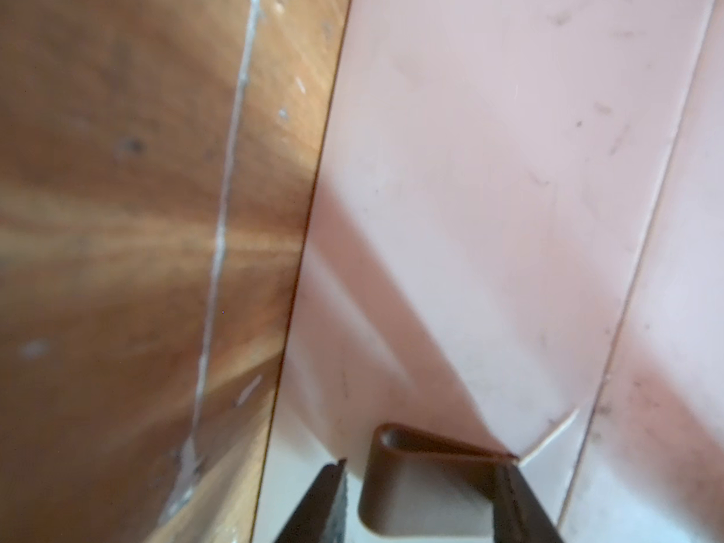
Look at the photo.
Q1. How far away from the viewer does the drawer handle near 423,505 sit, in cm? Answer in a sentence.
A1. The estimated depth of the drawer handle near 423,505 from the camera is 8.8 centimetres.

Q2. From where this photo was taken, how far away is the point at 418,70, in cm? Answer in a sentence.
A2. Along the camera's viewing axis, the point at 418,70 is 8.4 centimetres out.

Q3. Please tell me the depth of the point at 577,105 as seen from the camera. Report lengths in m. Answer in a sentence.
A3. The depth of the point at 577,105 is 0.077 metres.

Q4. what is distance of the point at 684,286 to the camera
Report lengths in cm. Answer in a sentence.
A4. Relative to the camera, the point at 684,286 sits at a depth of 7.7 centimetres.

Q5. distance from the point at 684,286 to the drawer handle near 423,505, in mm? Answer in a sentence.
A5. Between the point at 684,286 and the drawer handle near 423,505, the distance is 73 millimetres.

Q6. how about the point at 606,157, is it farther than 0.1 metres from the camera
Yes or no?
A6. No

